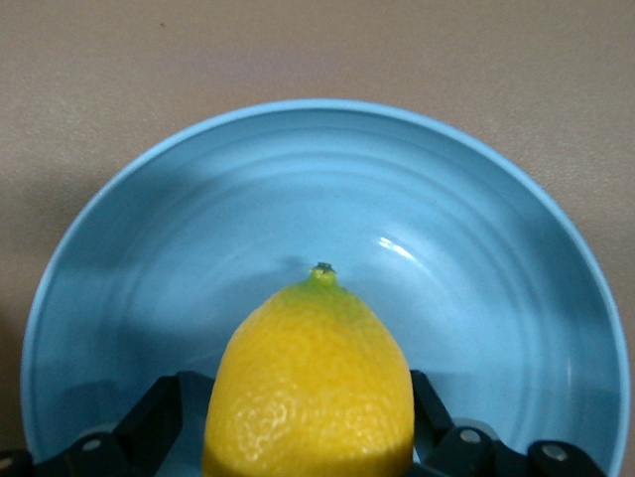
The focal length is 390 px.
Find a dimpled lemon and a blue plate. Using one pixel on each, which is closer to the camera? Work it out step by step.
Dimpled lemon: pixel (309, 379), depth ≈ 9.2 cm
Blue plate: pixel (327, 209), depth ≈ 13.2 cm
Comparison: 9.2 < 13.2
Closer to the camera: dimpled lemon
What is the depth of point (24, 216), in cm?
14.7
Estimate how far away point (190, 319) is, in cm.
14.0
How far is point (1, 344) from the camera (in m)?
0.153
